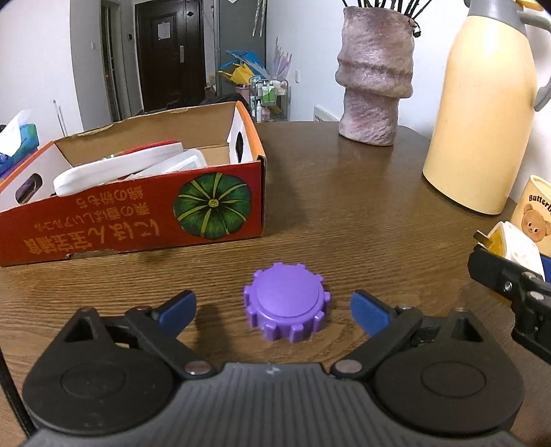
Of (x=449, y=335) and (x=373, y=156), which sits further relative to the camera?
(x=373, y=156)

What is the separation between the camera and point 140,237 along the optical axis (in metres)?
0.188

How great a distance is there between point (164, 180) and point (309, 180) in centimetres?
17.7

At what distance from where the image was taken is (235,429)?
0.039 metres

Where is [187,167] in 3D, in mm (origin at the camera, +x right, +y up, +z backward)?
(-75, 53, -211)

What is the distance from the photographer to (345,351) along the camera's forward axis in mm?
137

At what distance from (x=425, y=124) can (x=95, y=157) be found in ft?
2.410

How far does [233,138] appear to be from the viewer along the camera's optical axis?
32.8 cm

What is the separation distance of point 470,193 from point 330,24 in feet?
3.799

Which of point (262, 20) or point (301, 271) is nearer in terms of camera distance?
point (301, 271)

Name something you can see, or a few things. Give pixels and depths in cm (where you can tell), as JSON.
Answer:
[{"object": "bench", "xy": [362, 206], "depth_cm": 25.5}, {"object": "flask", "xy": [482, 113]}, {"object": "vase", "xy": [373, 79], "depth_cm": 32.0}, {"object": "cardboard box", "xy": [137, 220], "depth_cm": 17.6}]

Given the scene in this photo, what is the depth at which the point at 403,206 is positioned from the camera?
0.259 metres

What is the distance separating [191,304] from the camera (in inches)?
4.99

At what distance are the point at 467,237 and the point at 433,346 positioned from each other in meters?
0.225

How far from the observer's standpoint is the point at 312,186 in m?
0.284

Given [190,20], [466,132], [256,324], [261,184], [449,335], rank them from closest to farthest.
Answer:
[449,335]
[256,324]
[261,184]
[466,132]
[190,20]

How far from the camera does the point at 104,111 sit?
2415mm

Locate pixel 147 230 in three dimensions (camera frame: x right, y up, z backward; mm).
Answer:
(-99, -1, -185)
